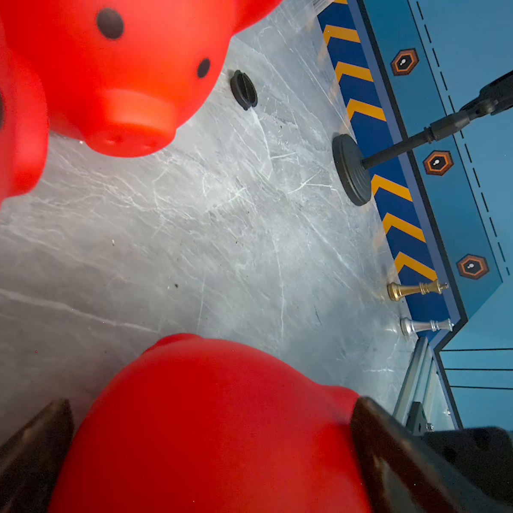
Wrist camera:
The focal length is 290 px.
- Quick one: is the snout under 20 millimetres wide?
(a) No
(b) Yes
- (a)
